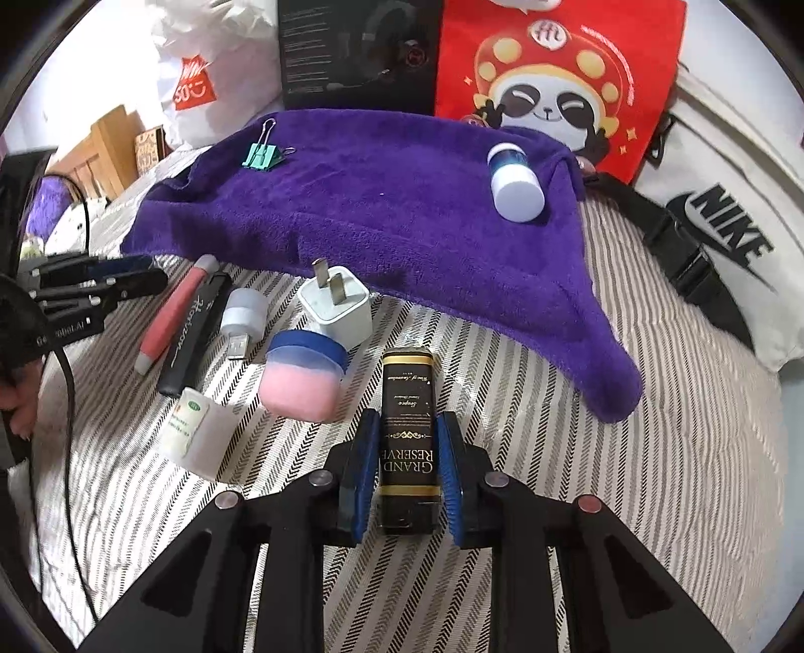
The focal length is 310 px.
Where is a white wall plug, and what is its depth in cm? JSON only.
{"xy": [335, 307], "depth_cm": 12.5}
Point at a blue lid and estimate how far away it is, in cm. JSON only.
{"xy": [308, 341], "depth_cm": 12.3}
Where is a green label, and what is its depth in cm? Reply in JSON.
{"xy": [196, 432], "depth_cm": 9.4}
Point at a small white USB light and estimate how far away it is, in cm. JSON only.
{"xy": [242, 317], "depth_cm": 13.0}
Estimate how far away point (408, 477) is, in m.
0.102
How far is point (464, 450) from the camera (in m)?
0.088
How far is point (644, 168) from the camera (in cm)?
21.4
